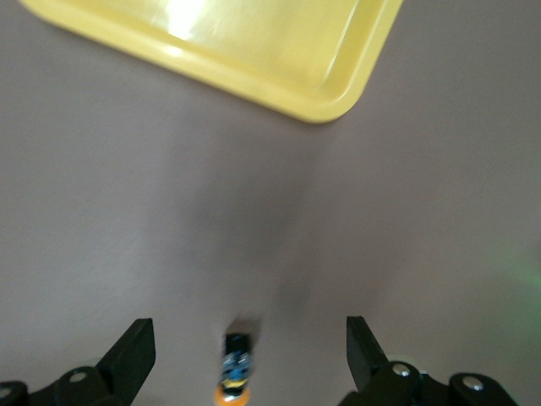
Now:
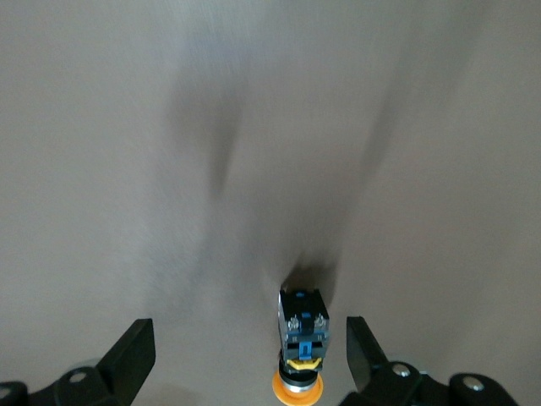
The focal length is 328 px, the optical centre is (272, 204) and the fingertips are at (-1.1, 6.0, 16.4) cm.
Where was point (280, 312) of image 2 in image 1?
[224, 347]
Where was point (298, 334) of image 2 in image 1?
[234, 363]
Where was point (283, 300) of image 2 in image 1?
[226, 339]
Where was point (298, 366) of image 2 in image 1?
[230, 384]
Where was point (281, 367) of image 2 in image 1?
[219, 384]
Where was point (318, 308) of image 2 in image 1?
[247, 348]
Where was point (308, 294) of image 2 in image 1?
[242, 338]
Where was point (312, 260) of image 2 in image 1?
[245, 316]
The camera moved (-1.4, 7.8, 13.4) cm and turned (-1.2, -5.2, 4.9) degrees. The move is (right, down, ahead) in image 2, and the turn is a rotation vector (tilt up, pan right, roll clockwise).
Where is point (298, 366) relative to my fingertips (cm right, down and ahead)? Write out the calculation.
Same point in image 1: (230, 384)
Lens distortion: small
Without the rotation = (230, 384) rotated by (1.2, 5.2, -4.9) degrees = (275, 376)
Shift in x = 275 − 298 = -23 px
Pixels from centre = 275 − 272 = 3 px
Depth = (focal length × move right − pixels from centre × move ahead) ÷ shift = (328 × (-1.4) − 3 × 13.4) ÷ (-23) = (-459.2 − 40.2) ÷ (-23) = -499.4 ÷ (-23) = 21.7 cm
Right of the camera = (x − centre x) × depth ÷ focal length = (298 − 272) × 21.7 ÷ 328 = 1.7 cm
Down from the camera = (y − centre y) × depth ÷ focal length = (366 − 204) × 21.7 ÷ 328 = 10.7 cm
From the fingertips = (right, down, depth) − fingertips = (1.7, 10.7, 21.7) − (-1.1, 6.0, 16.4) = (2.8, 4.7, 5.3) cm
Is that point where the fingertips would close? no
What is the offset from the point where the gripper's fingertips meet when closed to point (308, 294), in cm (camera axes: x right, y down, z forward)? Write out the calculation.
Same point in image 1: (242, 338)
Lens distortion: small
Without the rotation = (242, 338) rotated by (1.2, 5.2, -4.9) degrees = (283, 331)
Shift in y = 331 − 294 = 37 px
Pixels from centre = 331 − 204 = 127 px
Depth = (focal length × move down − pixels from centre × move ahead) ÷ shift = (328 × 7.8 − 127 × 13.4) ÷ 37 = (2558.4 − 1701.8) ÷ 37 = 856.6 ÷ 37 = 23.2 cm
Right of the camera = (x − centre x) × depth ÷ focal length = (308 − 272) × 23.2 ÷ 328 = 2.5 cm
Down from the camera = (y − centre y) × depth ÷ focal length = (294 − 204) × 23.2 ÷ 328 = 6.4 cm
From the fingertips = (right, down, depth) − fingertips = (2.5, 6.4, 23.2) − (-1.1, 6.0, 16.4) = (3.6, 0.4, 6.8) cm
Is that point where the fingertips would close? no
